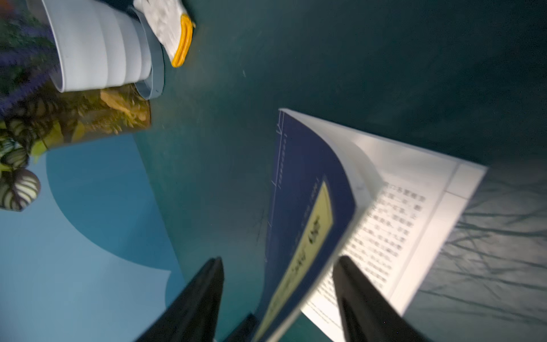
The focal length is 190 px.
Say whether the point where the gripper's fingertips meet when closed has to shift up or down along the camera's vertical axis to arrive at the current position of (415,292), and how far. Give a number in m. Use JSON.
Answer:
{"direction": "down", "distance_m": 0.030}

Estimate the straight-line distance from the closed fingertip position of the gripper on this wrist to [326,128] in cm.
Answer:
9.9

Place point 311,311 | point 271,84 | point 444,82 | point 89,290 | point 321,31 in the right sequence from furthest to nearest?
point 89,290
point 311,311
point 271,84
point 321,31
point 444,82

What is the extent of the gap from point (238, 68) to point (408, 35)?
0.146m

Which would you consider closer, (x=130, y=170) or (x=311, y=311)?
(x=311, y=311)

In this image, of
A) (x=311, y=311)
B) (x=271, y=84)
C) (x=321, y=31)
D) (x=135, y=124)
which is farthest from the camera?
(x=135, y=124)

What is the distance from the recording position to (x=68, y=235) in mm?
504

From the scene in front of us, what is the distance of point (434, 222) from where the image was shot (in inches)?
4.48

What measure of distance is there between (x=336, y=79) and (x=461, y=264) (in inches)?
5.07

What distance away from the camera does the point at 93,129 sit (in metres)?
0.376

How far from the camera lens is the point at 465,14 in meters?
0.088

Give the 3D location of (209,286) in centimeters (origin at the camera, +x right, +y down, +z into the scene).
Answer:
(-2.6, 4.7, 7.9)

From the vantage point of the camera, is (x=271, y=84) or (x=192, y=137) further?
(x=192, y=137)

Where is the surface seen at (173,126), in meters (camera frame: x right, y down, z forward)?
(-0.181, -0.065, 0.351)

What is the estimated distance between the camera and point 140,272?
572 mm

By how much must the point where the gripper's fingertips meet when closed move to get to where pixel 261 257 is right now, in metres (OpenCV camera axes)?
(-0.019, 0.062, 0.157)

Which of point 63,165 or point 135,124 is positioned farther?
point 63,165

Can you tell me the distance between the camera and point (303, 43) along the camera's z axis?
14.4 centimetres

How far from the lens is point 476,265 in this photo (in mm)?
106

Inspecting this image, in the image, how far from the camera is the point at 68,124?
1.132 ft

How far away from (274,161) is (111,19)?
0.311 metres

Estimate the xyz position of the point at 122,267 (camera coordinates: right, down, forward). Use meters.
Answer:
(-0.433, 0.277, 0.552)

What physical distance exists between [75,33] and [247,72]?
0.777 feet

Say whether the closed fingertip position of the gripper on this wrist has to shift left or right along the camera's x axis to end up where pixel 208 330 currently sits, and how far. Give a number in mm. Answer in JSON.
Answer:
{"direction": "left", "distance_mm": 33}

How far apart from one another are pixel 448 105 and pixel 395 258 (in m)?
0.095

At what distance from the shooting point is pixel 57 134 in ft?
1.111

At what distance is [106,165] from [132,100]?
0.298 m
